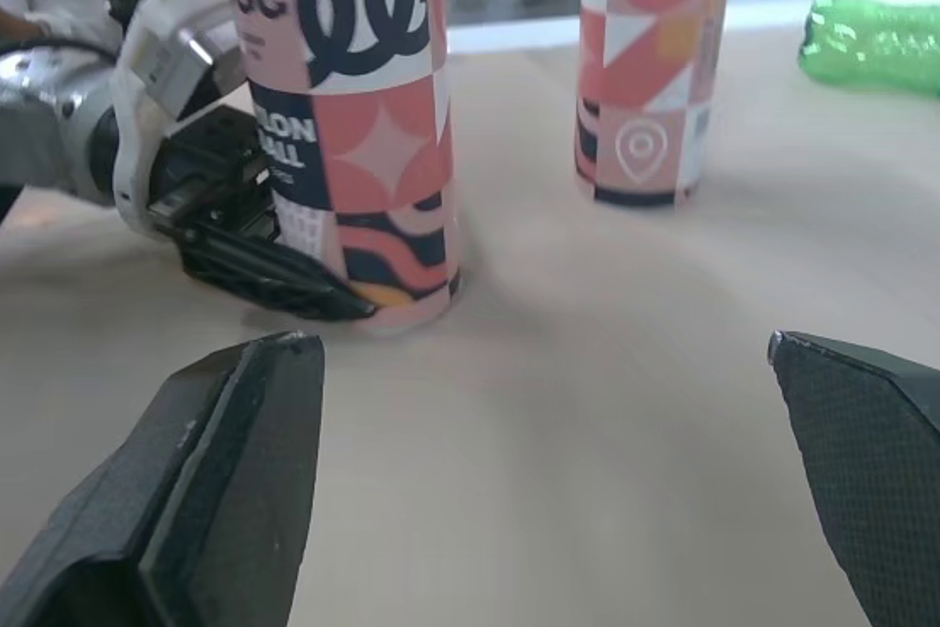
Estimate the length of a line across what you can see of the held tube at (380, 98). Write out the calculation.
Actual size ≈ 6.4 cm
Edges: (254, 105), (450, 95)
Size in the image = √((450 - 254)² + (105 - 95)²) = 196 px
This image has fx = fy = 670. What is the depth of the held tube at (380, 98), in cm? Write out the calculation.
Distance = focal length · actual size / size in the image = 670 · 6.4 / 196 = 21.9 cm
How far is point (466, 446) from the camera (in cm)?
21.1
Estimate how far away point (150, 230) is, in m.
0.260
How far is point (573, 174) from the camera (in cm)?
37.3
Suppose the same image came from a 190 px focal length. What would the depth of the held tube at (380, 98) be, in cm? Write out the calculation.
Distance = focal length · actual size / size in the image = 190 · 6.4 / 196 = 6.2 cm
